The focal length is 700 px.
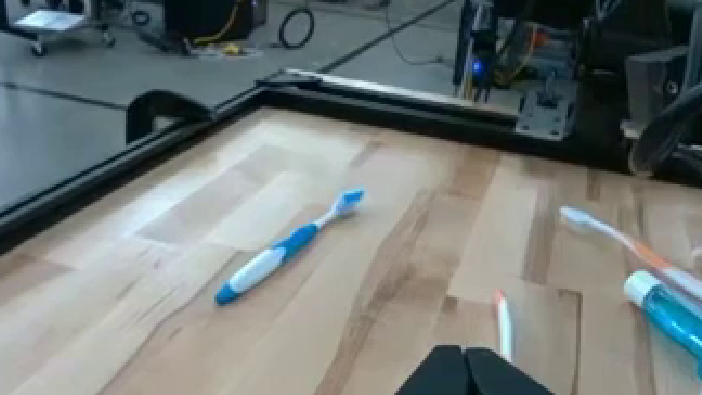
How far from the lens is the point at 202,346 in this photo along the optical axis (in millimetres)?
309

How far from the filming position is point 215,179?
0.440 metres

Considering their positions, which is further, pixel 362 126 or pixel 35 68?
pixel 35 68

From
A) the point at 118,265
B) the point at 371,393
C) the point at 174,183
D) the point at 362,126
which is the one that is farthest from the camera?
the point at 362,126

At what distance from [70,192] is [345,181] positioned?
15.9cm

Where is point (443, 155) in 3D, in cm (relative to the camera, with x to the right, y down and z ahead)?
(6.5, -2.9, 49.3)

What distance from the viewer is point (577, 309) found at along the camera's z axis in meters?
0.348

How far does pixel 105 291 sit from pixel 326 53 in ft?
9.443

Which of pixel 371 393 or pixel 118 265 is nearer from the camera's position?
pixel 371 393

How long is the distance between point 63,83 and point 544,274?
258.7 centimetres

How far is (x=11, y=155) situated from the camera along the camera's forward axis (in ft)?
7.132

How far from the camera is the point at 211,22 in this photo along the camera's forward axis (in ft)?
11.148

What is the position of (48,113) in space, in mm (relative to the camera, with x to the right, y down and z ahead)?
(-998, -272, 2428)

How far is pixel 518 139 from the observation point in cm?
52.4

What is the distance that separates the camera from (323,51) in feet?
10.374

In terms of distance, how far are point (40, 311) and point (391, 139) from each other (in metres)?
0.267

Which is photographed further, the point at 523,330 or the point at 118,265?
the point at 118,265

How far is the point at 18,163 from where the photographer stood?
6.972 ft

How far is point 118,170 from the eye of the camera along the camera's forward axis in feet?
1.416

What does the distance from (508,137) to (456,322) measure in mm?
229

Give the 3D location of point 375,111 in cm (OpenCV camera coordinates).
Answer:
(2.0, -6.5, 54.6)

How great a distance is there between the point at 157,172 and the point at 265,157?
7.0 centimetres

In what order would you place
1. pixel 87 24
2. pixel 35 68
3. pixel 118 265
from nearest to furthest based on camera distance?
pixel 118 265 → pixel 35 68 → pixel 87 24
